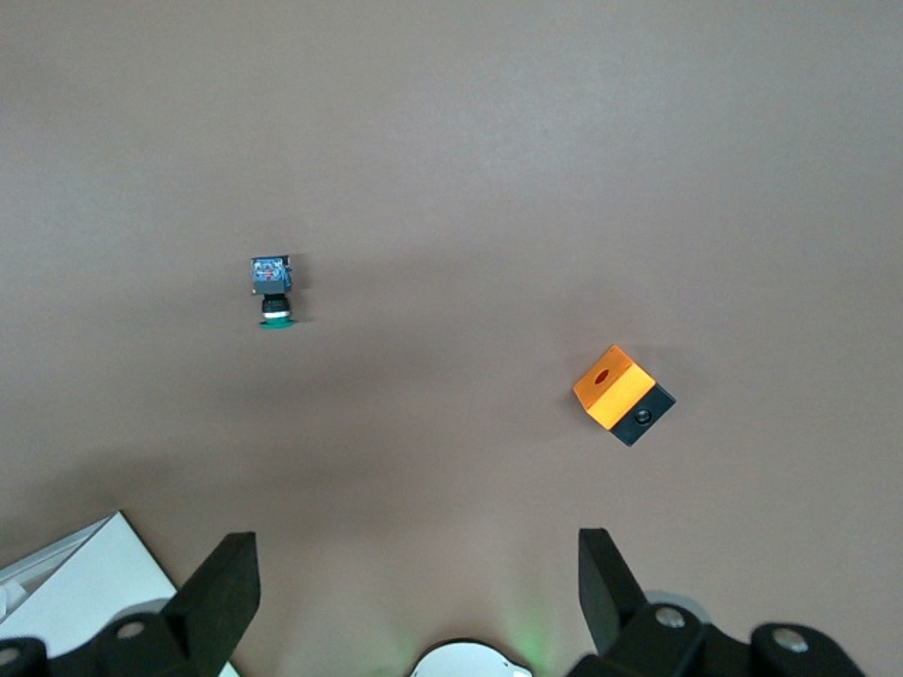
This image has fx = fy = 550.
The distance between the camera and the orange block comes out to 56.4 centimetres.
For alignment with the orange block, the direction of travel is right.
